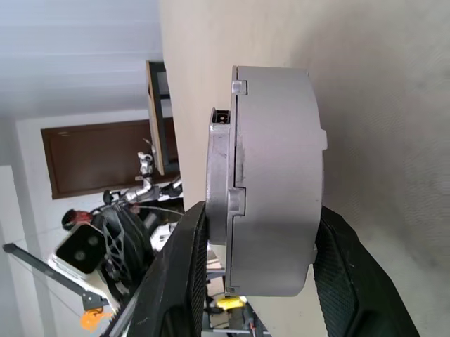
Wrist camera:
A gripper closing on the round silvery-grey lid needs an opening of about 0.03 m.
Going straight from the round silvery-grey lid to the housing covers 0.02 m.
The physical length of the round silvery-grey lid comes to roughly 0.07 m.
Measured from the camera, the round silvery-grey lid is 0.09 m away.
